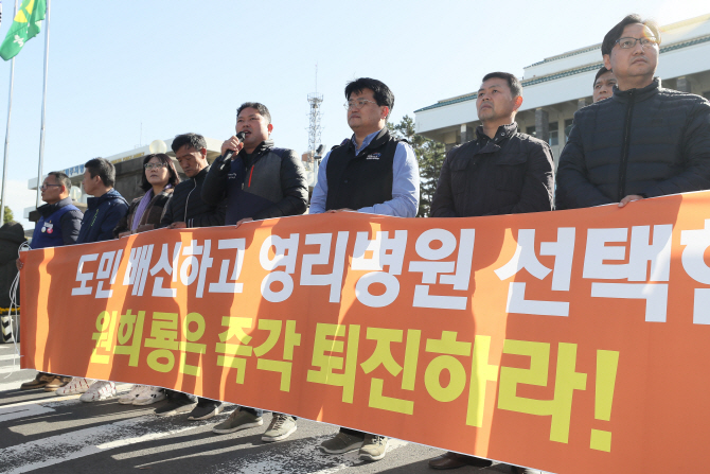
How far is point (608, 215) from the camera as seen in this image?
2564 mm

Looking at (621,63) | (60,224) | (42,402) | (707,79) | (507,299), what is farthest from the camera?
(707,79)

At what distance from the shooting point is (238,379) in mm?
3512

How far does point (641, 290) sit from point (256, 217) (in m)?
2.73

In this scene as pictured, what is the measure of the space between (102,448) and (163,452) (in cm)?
42

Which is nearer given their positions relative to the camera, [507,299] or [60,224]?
[507,299]

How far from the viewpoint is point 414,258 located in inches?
119

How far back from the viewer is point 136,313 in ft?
13.9

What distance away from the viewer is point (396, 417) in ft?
9.31

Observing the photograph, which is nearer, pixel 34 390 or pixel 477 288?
pixel 477 288

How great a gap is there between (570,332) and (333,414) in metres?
1.29

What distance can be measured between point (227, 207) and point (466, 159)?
197 cm

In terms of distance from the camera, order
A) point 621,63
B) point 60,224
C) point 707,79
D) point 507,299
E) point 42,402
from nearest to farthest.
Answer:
point 507,299 < point 621,63 < point 42,402 < point 60,224 < point 707,79

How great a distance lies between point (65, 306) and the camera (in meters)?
4.82

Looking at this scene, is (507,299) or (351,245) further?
(351,245)

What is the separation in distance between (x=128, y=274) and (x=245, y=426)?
1.46 metres

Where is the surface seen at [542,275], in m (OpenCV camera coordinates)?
(0.84, 0.17, 2.63)

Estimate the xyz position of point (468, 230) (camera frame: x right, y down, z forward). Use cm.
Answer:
(57, -3, 292)

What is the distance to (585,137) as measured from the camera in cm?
332

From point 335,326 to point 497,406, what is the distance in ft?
3.25

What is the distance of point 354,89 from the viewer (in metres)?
4.19

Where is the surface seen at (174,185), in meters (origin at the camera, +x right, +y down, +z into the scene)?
(-1.80, -0.52, 5.83)

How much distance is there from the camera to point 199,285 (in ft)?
12.9
